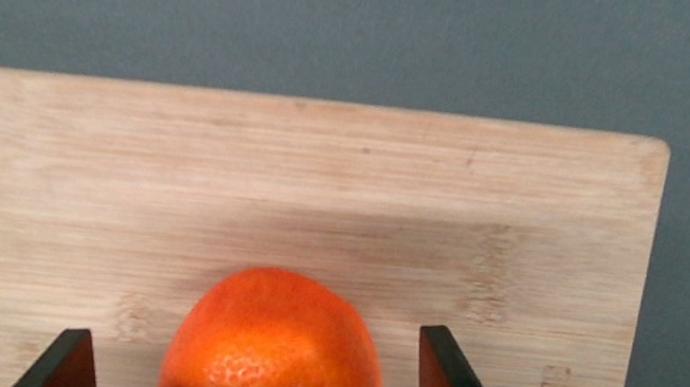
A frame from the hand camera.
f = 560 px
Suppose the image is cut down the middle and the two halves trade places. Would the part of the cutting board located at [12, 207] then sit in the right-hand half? yes
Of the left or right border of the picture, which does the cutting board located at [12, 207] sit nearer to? left
